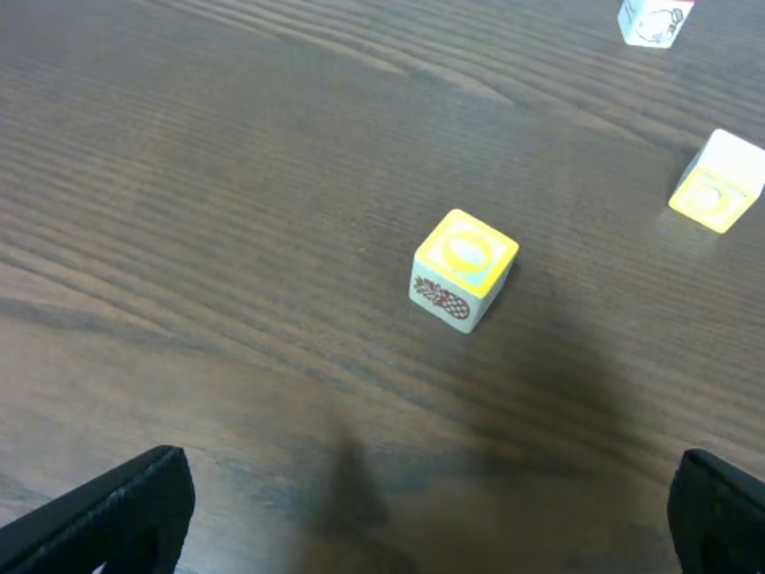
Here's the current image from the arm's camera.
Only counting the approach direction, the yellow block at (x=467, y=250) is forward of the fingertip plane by 109 mm.
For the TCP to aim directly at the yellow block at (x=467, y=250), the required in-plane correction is 15 mm right and 0 mm up.
